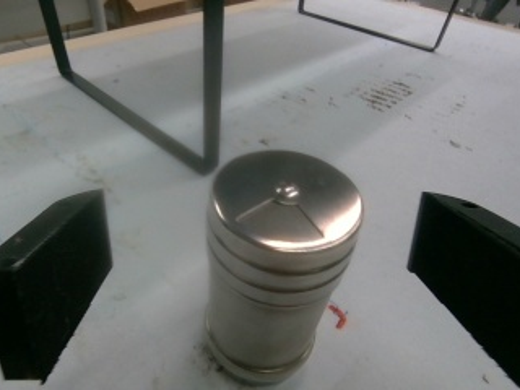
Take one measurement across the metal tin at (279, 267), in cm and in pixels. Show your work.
Physical size ≈ 3.6 cm
Edges: (211, 266), (345, 268)
Apparent size = sqrt((345 - 211)^2 + (268 - 266)^2) = 134 px
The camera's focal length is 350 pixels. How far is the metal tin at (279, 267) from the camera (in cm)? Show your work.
Depth = focal length * physical size / apparent size = 350 * 3.6 / 134 = 9.4 cm
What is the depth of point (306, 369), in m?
0.137
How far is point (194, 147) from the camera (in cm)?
24.5
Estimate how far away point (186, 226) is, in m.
0.191
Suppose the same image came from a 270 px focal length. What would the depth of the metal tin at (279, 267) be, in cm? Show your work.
Depth = focal length * physical size / apparent size = 270 * 3.6 / 134 = 7.3 cm
